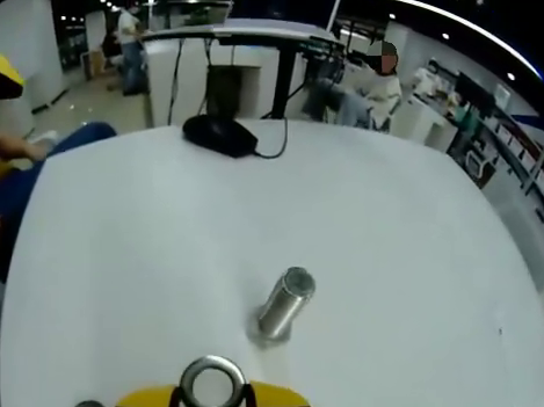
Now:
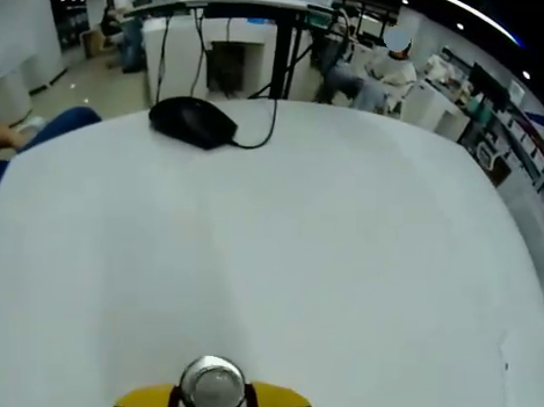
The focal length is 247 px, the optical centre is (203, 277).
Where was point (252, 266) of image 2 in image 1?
[283, 240]
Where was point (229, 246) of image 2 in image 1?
[263, 227]
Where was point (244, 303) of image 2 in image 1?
[281, 266]
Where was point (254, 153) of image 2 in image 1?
[271, 163]
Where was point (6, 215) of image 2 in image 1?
[49, 204]
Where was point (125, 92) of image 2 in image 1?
[127, 113]
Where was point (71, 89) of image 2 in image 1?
[70, 110]
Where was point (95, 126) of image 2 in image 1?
[129, 136]
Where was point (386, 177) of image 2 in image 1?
[378, 181]
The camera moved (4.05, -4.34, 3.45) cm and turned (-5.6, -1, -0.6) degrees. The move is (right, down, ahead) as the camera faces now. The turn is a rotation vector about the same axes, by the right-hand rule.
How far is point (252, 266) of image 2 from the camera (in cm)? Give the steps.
Match in image 1: (283, 240)
Lens distortion: small
With the camera's turn undone = (283, 240) rotated by (5.6, 1, 0.6) degrees = (290, 215)
Shift in y = 215 - 266 = -51 px
Pixels from centre = 215 - 277 = -62 px
Depth = (focal length × move down - pixels from centre × move ahead) / shift = (247 × (-4.34) - (-62) × 3.45) / (-51) = (-1071.98 - (-213.9)) / (-51) = -858.08 / (-51) = 16.8 cm
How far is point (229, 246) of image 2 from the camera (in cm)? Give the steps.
Match in image 1: (263, 227)
Lens distortion: small
With the camera's turn undone = (263, 227) rotated by (5.6, 1, 0.6) degrees = (270, 202)
Shift in y = 202 - 246 = -44 px
Pixels from centre = 202 - 277 = -75 px
Depth = (focal length × move down - pixels from centre × move ahead) / shift = (247 × (-4.34) - (-75) × 3.45) / (-44) = (-1071.98 - (-258.75)) / (-44) = -813.23 / (-44) = 18.5 cm
